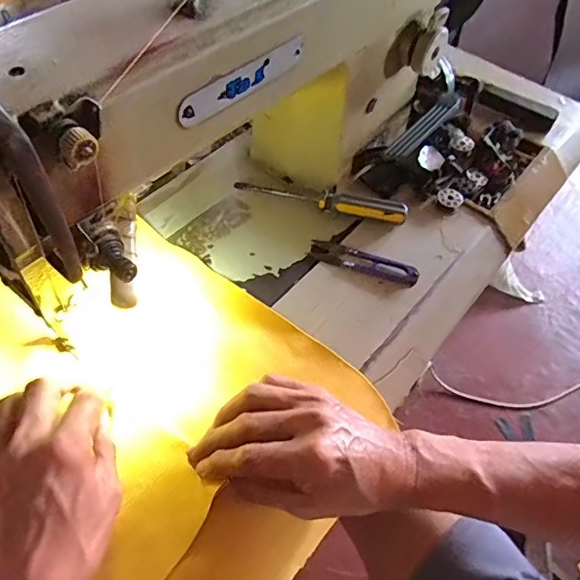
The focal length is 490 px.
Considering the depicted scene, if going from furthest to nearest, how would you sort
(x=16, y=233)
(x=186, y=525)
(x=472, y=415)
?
(x=472, y=415), (x=186, y=525), (x=16, y=233)

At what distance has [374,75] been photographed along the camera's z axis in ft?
1.408

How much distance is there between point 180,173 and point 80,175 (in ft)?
0.917

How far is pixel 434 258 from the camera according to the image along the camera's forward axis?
47.2 cm

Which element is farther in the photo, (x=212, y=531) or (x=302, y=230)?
(x=302, y=230)

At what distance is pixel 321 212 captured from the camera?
488mm

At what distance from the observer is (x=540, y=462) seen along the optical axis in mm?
336

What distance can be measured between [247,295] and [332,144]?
0.533 ft

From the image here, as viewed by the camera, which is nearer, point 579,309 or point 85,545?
point 85,545

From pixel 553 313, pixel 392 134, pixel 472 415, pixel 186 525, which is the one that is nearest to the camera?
pixel 186 525

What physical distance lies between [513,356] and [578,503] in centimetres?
106.5

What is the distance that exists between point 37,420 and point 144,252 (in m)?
0.192

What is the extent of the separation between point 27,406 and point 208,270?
0.187 m

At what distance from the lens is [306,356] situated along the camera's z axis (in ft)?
1.310

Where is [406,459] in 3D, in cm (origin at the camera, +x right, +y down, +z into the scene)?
(7.8, 11.3, 32.9)

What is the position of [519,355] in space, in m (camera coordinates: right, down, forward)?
(0.609, 0.173, 1.312)

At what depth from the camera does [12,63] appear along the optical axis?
0.233 meters

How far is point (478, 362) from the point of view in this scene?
51.07 inches

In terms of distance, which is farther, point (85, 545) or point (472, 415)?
point (472, 415)

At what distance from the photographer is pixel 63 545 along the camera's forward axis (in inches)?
9.79

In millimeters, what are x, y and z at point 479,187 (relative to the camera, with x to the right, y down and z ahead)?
(199, -108, 519)

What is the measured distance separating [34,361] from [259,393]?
18.3cm

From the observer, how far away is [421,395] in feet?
3.876
